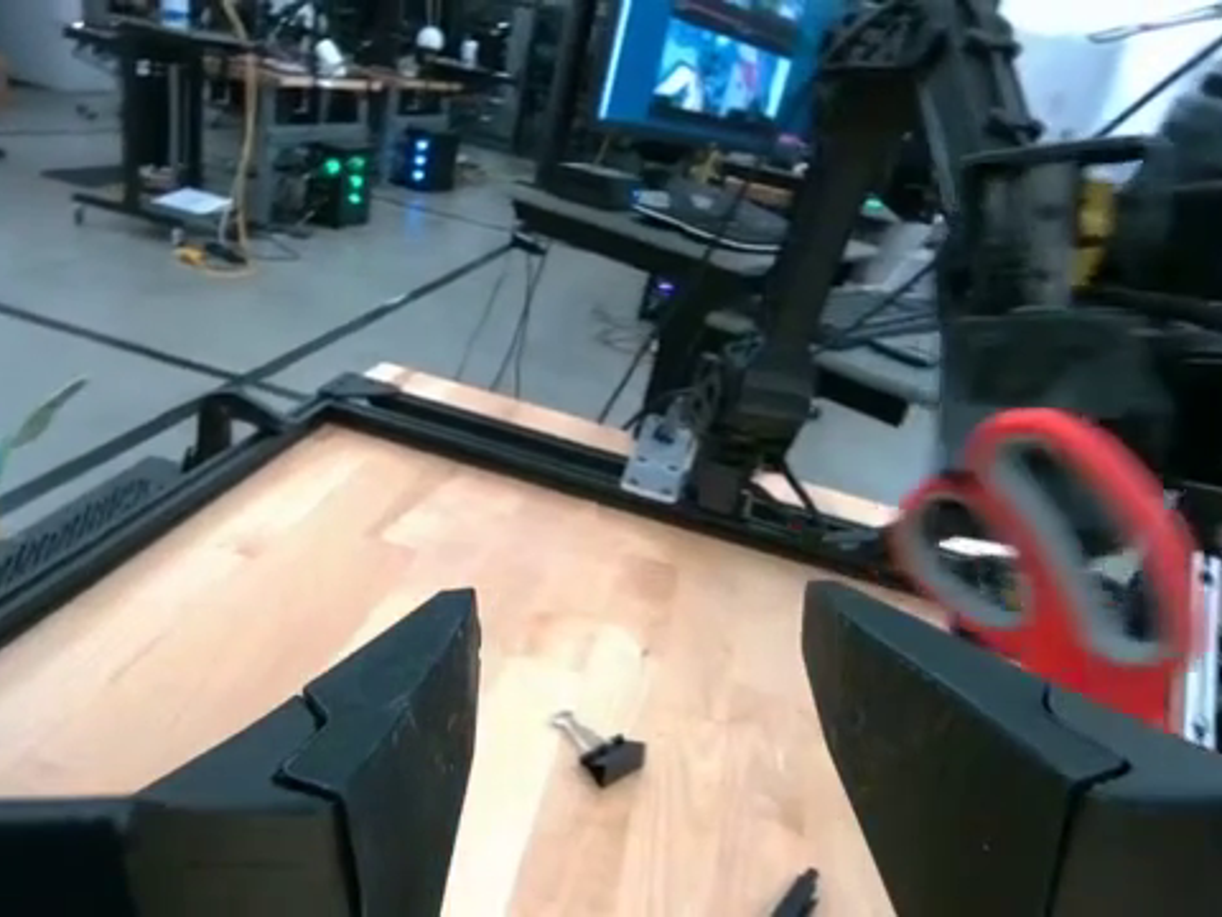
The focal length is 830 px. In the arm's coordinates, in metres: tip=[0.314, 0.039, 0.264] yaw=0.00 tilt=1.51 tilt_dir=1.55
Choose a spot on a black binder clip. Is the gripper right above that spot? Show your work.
Black binder clip: at (604, 752)
Spot straight below the gripper: below the image
Offset right in the image ≈ 0.069 m
Offset up in the image ≈ 0.257 m
Image right, in the arm's axes = (cos(yaw), sin(yaw)) = (cos(0.00), sin(0.00)) = (1.000, 0.000)
Image up, in the arm's axes = (-sin(yaw), cos(yaw)) = (0.000, 1.000)
Move = offset right · image right + offset up · image up = 0.069 · (1.000, 0.000) + 0.257 · (0.000, 1.000) = (0.069, 0.257) m
New position = tip + move = (0.314, 0.039) + (0.069, 0.257) = (0.383, 0.296) m
Distance to move = √(0.069² + 0.257²) = 0.266 m
Lined up (within 0.02 m)? 0.266 ≥ 0.02, so no
